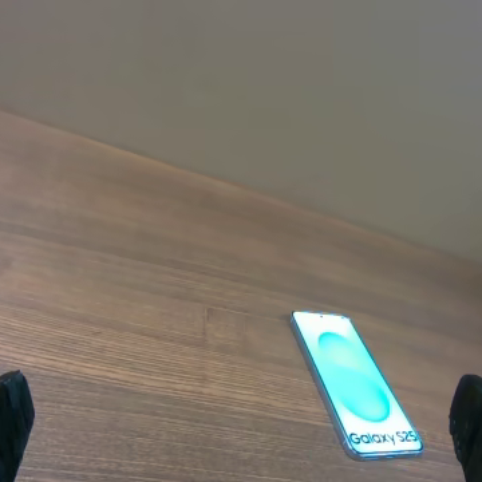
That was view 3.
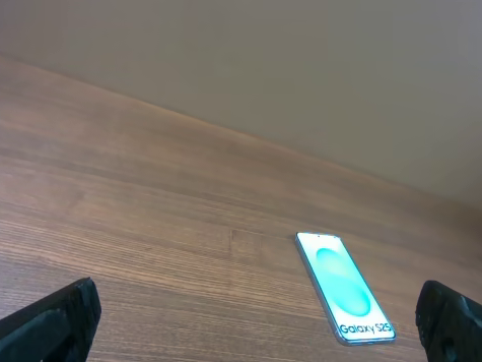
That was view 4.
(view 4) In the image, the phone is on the right.
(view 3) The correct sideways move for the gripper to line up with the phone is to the right.
